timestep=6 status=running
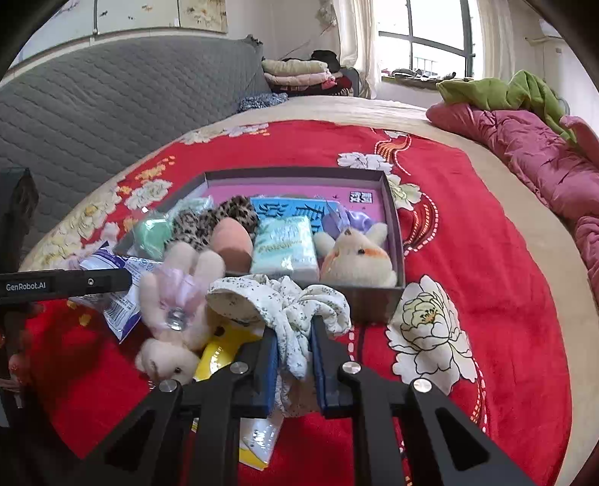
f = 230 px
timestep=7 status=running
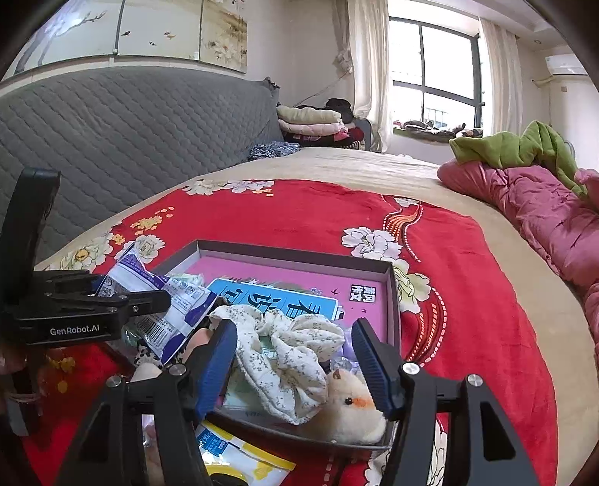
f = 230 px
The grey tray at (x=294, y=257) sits 32.2 cm from the camera.
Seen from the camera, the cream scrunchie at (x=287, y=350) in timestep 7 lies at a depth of 12.7 cm.
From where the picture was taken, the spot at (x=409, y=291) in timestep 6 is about 17.5 cm away.
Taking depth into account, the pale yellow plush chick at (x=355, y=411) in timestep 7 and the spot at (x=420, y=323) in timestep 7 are 14.5 cm apart.
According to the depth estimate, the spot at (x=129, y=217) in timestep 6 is 32.2 cm from the camera.
